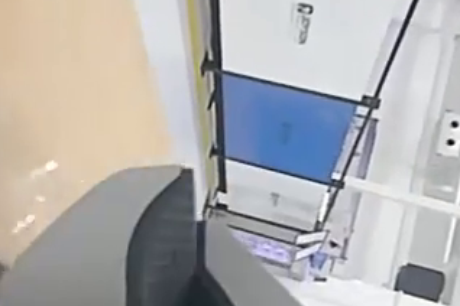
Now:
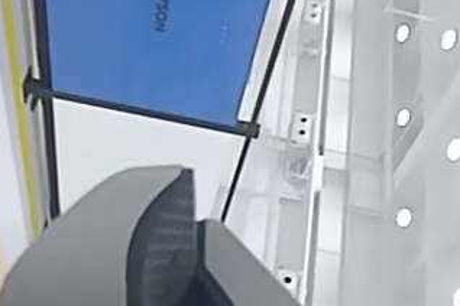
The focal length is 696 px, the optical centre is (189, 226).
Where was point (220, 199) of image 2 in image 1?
[391, 34]
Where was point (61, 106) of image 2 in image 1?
out of view
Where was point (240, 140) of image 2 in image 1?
out of view
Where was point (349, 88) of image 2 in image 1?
out of view
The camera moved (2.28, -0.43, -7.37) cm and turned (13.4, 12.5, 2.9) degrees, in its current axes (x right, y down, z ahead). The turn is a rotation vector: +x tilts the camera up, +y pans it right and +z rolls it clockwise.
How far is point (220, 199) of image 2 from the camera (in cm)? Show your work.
In image 1: (391, 34)
Lens distortion: small
With the camera's turn undone = (391, 34) rotated by (-13.4, -12.5, -2.9) degrees = (224, 200)
Shift in x = 224 − 220 = 4 px, too small to triangulate
Depth by eye ≈ 398.5 cm
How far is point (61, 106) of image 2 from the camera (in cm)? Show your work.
In image 1: out of view, so can't triangulate
Depth by eye ≈ 349.0 cm
